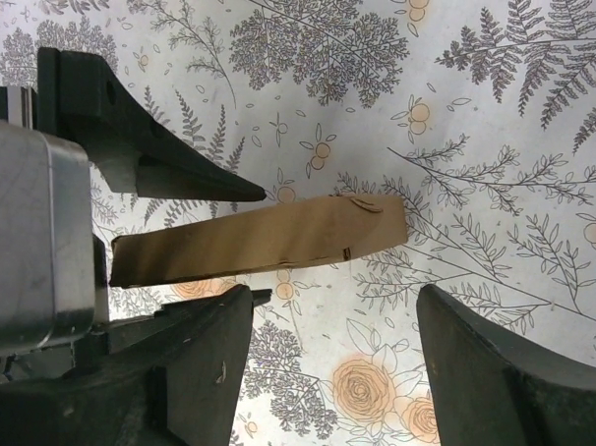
> How far does the TCP still need to travel forward to reach the level of the small brown kraft paper box seen at (325, 230)?
2.3 centimeters
> What's the left-right separation from the fingertips to the small brown kraft paper box seen at (325, 230)?
left: 0.3 centimeters
